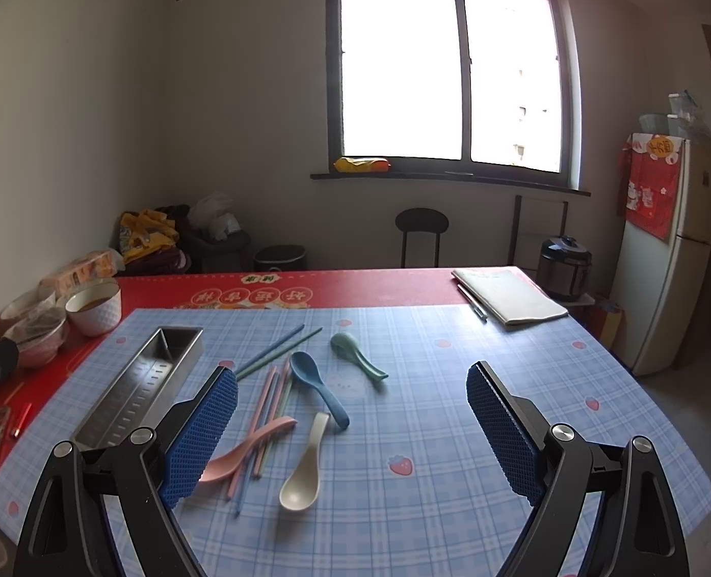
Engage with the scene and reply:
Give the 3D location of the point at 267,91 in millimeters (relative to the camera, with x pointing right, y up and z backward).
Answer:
(-407, 921, -1221)

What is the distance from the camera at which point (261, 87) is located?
1.211m

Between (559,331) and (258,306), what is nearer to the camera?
(559,331)

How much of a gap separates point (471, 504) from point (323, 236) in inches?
53.42

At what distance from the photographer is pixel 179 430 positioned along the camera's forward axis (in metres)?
0.071

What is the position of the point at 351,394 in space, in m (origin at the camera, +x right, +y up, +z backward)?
(-0.005, -0.141, -0.404)

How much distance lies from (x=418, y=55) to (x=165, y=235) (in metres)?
1.468

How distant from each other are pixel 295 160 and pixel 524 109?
51.62 inches

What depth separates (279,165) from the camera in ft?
4.462

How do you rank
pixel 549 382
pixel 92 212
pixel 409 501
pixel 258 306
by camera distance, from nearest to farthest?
1. pixel 409 501
2. pixel 549 382
3. pixel 258 306
4. pixel 92 212

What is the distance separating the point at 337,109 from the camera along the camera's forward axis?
52.49 inches

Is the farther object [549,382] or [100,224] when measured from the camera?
[100,224]

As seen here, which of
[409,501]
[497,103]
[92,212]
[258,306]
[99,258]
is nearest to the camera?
[409,501]

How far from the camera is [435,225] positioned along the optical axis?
138.6cm

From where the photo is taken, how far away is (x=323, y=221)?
1.464m

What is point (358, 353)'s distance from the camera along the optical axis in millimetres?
473

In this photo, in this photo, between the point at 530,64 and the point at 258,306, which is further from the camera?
the point at 530,64

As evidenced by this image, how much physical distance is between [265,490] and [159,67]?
179.5 cm

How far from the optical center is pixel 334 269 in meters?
1.550

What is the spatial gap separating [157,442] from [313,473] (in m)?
0.258

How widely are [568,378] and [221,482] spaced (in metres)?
0.493

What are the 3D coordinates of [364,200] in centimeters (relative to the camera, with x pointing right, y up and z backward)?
(4.4, 41.0, -143.6)

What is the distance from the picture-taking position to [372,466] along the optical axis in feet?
0.976
